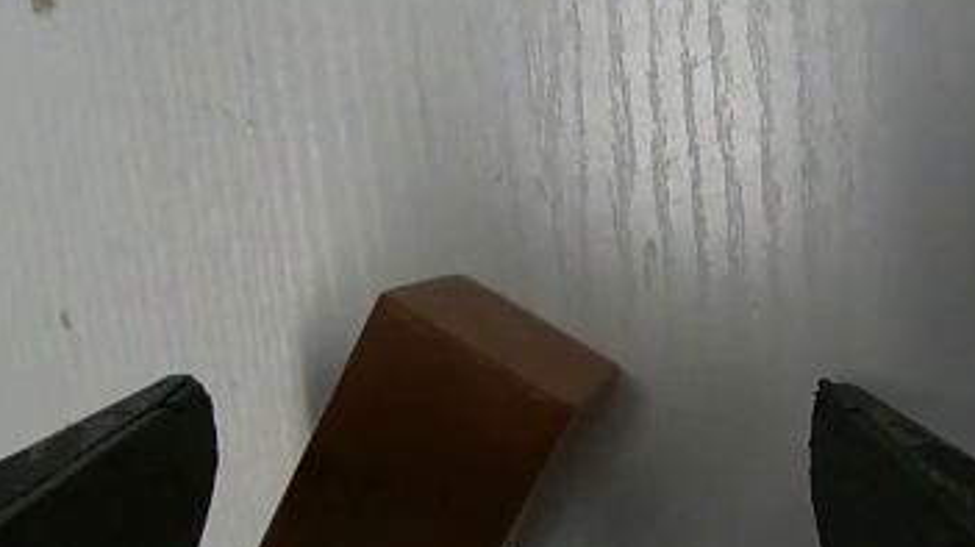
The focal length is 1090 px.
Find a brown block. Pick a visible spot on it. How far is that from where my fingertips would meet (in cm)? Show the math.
Where the fingertips would meet: at (506, 408), depth ≈ 14.9 cm
Brown block: at (459, 398), depth ≈ 13.7 cm
Ahead = object depth - fingertip depth = 13.7 - 14.9 = -1.2 cm
Right of the fingertips ≈ -0.5 cm
Down from the fingertips ≈ -0.3 cm
Straight-line distance = √(ahead² + right² + down²) = √((-1.2)² + (-0.5)² + (-0.3)²) = 1.3 cm
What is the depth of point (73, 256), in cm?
18.6
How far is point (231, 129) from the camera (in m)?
0.176
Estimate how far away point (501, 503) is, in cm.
13.7
